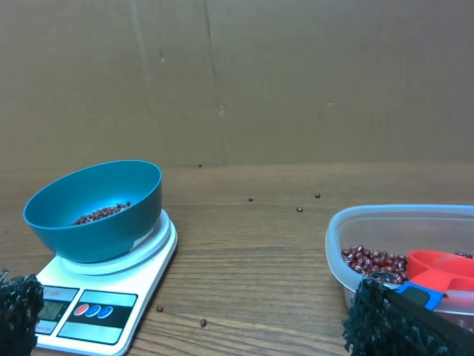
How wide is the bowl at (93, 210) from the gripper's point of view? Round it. ~5 in
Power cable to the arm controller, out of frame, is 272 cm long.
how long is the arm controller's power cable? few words 272 cm long
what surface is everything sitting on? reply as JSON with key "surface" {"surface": "wooden table"}
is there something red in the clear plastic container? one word Yes
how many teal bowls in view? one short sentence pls There is one teal bowl.
